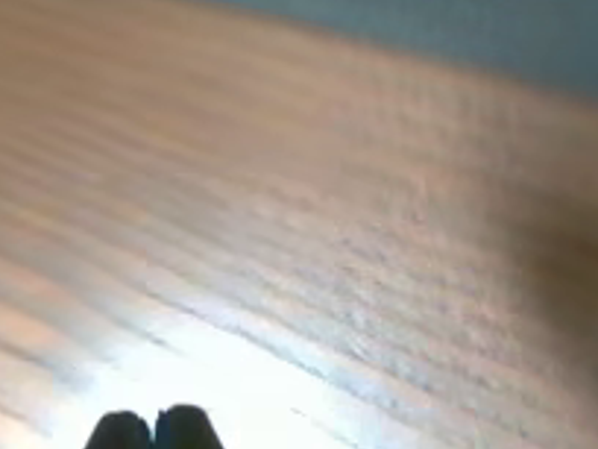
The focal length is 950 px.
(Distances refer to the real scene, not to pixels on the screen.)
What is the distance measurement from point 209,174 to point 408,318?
0.04m

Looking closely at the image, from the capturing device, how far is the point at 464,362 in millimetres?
156

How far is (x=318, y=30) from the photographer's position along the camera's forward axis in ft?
0.54

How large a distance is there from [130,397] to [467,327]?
0.06 meters

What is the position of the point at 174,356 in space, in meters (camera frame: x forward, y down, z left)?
(0.170, 0.023, 0.022)

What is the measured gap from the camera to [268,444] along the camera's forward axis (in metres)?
0.17

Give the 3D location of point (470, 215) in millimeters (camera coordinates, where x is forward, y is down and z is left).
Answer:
(156, -2, -26)

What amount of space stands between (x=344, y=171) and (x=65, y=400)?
0.220 ft

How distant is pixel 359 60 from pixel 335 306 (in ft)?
0.14

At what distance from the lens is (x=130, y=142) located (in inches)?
6.81

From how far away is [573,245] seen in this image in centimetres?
15.2

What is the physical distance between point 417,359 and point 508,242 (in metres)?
0.02

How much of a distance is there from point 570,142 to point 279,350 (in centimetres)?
5.7

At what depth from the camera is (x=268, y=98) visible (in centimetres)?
16.6

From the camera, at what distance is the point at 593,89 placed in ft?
0.49

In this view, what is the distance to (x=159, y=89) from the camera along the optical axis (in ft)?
0.56

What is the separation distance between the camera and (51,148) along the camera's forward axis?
17.8 cm

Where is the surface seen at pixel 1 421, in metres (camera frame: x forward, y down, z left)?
(0.180, 0.038, 0.057)
